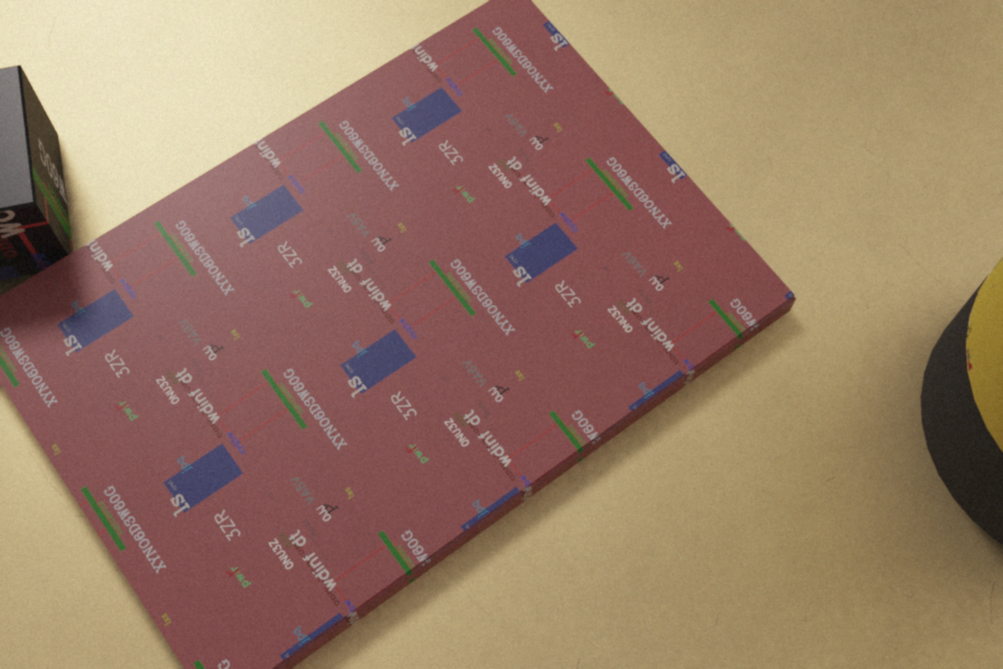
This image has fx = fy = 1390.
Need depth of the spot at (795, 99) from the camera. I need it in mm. Maybe 429 mm.
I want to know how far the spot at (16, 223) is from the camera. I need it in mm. Its depth is about 374 mm.
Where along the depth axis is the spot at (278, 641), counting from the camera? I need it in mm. Somewhere near 354 mm.
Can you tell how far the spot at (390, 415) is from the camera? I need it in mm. Maybe 377 mm.
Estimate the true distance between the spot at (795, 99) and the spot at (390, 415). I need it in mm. approx 162 mm
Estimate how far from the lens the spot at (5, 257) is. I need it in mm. 389 mm, roughly.
